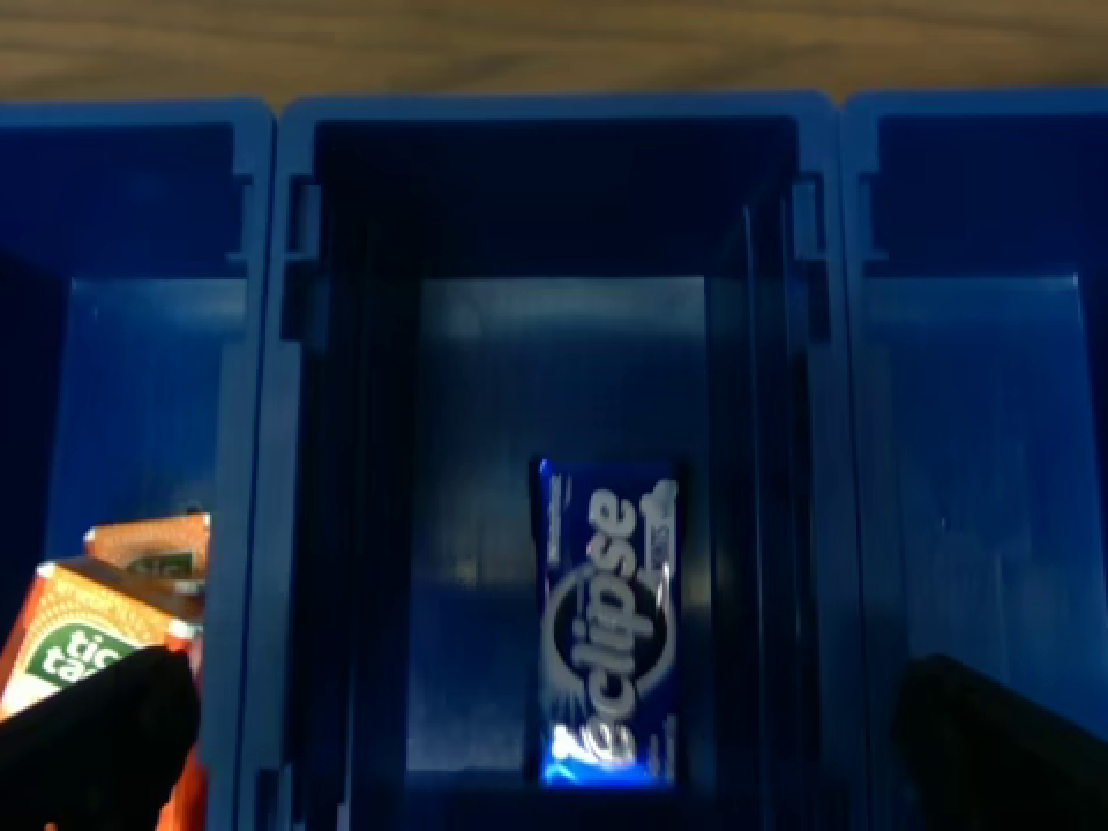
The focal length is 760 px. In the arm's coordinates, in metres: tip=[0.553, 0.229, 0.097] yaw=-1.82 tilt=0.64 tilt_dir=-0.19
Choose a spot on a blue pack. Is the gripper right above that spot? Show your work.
Blue pack: pixel (610, 622)
Where the gripper would land: (569, 601)
Offset right in the image ≈ 0.009 m
Offset up in the image ≈ -0.004 m
Image right, in the arm's axes = (cos(yaw), sin(yaw)) = (cos(-1.82), sin(-1.82)) = (-0.247, -0.969)
Image up, in the arm's axes = (-sin(yaw), cos(yaw)) = (0.969, -0.247)
Move = offset right × image right + offset up × image up = 0.009 × (-0.247, -0.969) + (-0.004) × (0.969, -0.247) = (-0.006, -0.008) m
Goal = tip + move = (0.553, 0.229) + (-0.006, -0.008) = (0.547, 0.221) m
Length of the move = √((-0.006)² + (-0.008)²) = 0.010 m
Lined up (within 0.02 m)? 0.010 < 0.02, so yes
